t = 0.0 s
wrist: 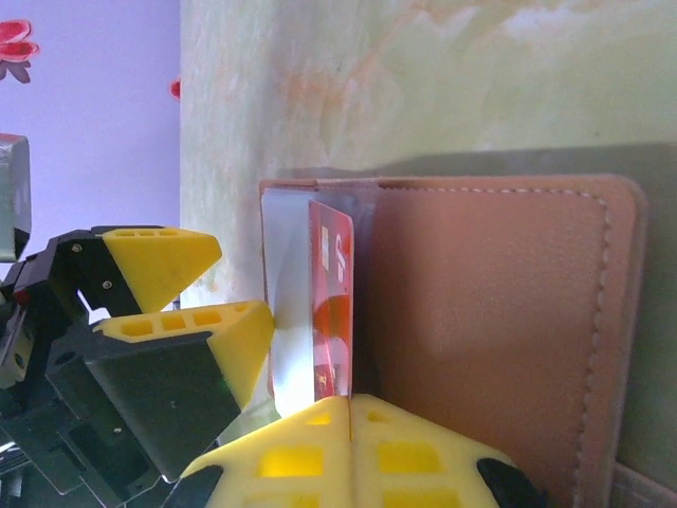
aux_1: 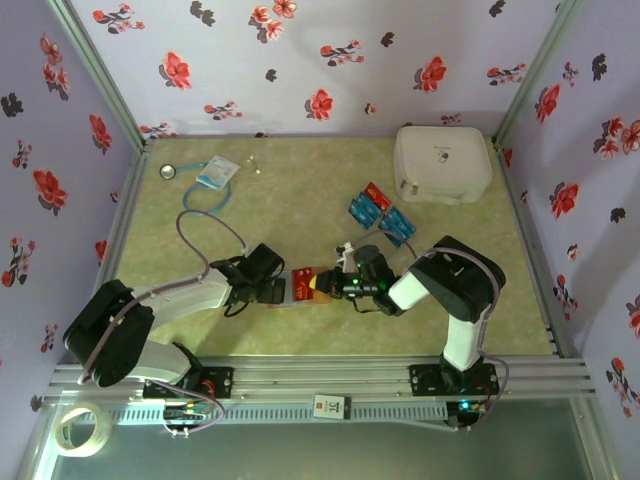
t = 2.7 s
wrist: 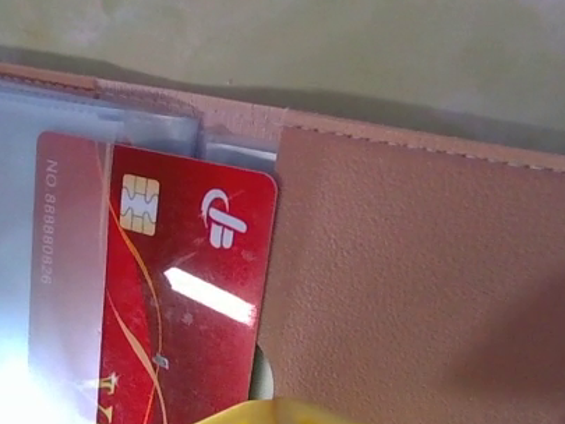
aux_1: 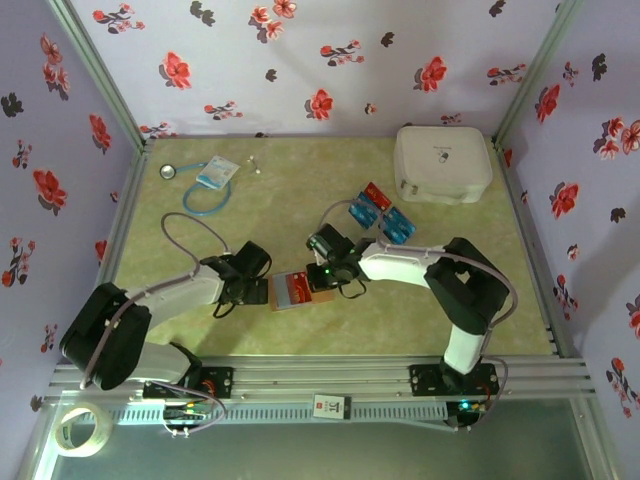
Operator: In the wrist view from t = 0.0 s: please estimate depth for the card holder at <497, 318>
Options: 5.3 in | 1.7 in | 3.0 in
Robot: 3.0 in
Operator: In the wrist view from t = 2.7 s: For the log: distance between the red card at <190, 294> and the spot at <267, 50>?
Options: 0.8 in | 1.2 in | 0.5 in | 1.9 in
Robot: 1.9 in
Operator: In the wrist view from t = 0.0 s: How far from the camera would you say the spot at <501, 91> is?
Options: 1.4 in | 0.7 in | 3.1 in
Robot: 3.1 in
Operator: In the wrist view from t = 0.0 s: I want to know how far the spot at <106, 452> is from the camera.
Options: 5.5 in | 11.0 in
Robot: 5.5 in
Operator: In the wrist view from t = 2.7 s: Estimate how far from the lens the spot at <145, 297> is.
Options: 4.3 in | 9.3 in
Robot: 4.3 in
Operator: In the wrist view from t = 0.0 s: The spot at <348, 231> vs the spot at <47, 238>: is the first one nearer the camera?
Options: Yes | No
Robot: Yes
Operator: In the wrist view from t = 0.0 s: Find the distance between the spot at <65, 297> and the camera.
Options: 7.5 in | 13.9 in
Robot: 7.5 in
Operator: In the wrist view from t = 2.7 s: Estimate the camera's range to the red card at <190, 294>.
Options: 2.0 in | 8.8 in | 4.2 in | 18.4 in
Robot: 4.2 in
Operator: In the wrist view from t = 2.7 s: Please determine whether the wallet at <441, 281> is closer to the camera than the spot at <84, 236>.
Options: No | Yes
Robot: Yes
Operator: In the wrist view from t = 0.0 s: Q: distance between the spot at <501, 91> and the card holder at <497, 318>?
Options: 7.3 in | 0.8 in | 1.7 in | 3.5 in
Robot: 1.7 in
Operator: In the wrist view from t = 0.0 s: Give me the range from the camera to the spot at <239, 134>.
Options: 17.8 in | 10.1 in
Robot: 10.1 in
